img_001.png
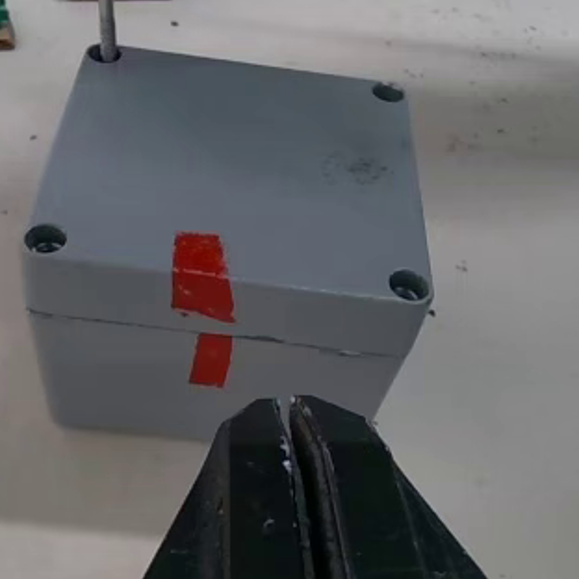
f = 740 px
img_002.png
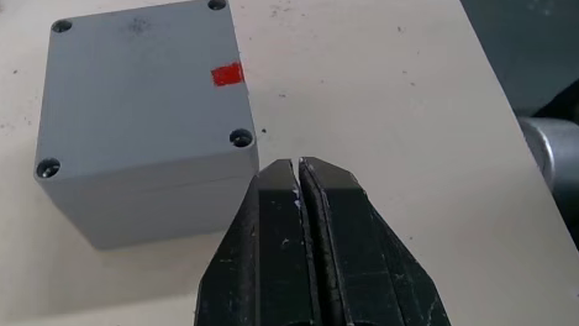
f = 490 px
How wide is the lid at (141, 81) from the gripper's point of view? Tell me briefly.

My estimate is 2.8 in.

